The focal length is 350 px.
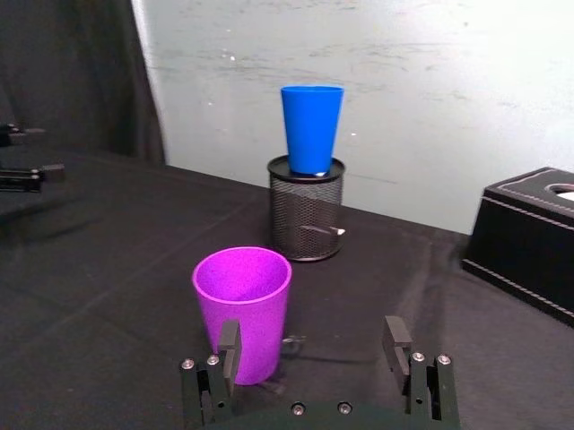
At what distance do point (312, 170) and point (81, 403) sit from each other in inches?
10.60

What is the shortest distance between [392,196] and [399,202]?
0.063ft

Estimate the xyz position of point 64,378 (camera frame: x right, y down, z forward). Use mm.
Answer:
(-157, 115, 247)

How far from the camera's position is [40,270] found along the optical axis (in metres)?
0.37

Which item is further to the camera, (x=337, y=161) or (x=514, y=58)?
(x=514, y=58)

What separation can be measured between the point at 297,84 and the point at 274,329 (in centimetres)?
66.7

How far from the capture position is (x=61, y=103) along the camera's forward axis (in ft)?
2.71

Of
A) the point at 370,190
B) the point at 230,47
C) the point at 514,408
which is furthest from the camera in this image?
the point at 230,47

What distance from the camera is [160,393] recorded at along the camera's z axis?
23.8 centimetres

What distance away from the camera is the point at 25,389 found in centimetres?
24.0

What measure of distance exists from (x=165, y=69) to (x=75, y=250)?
73.8 centimetres

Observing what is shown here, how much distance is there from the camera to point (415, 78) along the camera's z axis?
0.65 meters

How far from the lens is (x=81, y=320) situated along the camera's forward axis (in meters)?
0.30

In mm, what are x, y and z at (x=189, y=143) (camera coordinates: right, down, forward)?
(-286, -213, 1041)

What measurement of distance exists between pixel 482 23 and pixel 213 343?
636mm

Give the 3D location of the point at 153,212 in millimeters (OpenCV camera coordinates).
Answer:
(-187, -4, 496)

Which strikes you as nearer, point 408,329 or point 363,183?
point 408,329

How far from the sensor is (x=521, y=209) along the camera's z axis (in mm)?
310

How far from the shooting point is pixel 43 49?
0.77 meters

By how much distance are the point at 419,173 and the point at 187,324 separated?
1.892 ft

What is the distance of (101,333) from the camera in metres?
0.29

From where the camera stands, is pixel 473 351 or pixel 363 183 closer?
pixel 473 351

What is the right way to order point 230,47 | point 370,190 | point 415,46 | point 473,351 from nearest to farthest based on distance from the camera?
point 473,351
point 415,46
point 370,190
point 230,47
